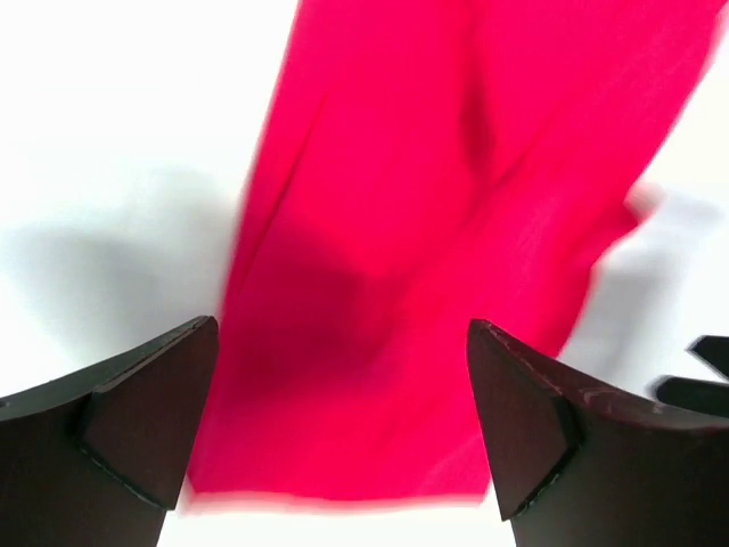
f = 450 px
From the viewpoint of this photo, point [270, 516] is 10.7in away.
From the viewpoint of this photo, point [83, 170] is 6.9in away.
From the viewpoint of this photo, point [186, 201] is 7.5in away.
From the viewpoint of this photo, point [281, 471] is 10.2in away.
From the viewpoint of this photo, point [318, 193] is 8.0in away.
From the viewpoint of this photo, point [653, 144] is 10.2in away.
